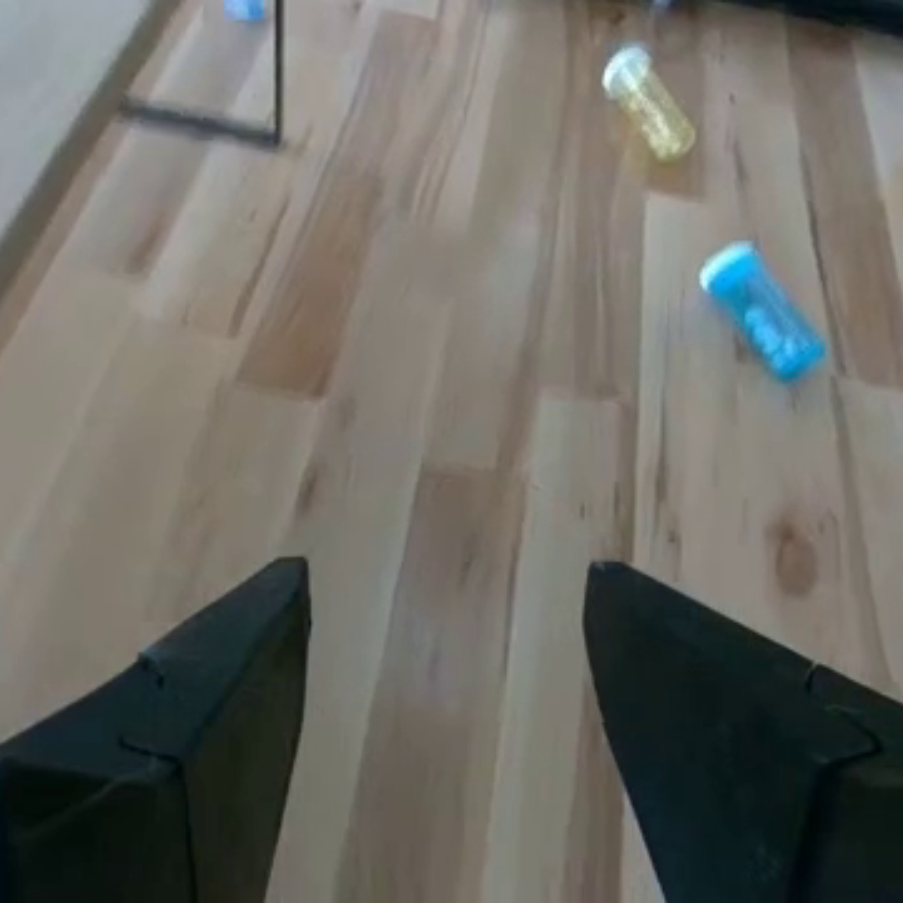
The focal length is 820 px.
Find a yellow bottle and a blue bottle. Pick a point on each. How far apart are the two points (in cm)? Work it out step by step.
Yellow bottle: pixel (630, 84), depth ≈ 44.7 cm
Blue bottle: pixel (738, 279), depth ≈ 37.4 cm
Offset in the image plane ≈ 12.8 cm
Depth offset = 44.7 - 37.4 = 7.3 cm
Straight-line distance = √(offset in the image plane² + depth offset²) = √(12.8² + 7.3²) = 14.7 cm
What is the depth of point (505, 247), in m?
0.395
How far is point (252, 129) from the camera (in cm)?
42.1
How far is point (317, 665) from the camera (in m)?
0.283
